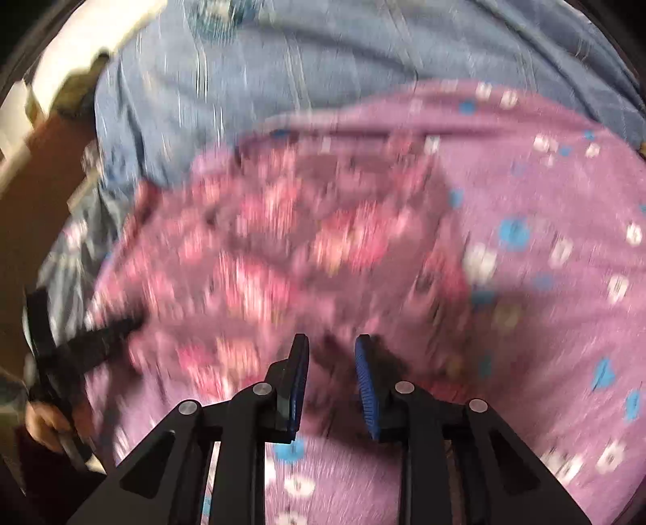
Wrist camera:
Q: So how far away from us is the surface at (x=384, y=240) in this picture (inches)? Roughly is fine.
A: 6in
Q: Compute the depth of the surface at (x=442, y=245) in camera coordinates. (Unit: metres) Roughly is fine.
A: 0.15m
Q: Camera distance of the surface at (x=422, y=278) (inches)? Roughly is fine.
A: 5in
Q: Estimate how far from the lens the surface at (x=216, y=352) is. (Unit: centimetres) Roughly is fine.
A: 13cm
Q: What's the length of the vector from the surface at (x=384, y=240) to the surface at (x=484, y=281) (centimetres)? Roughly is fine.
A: 7cm
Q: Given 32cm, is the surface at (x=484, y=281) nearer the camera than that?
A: yes
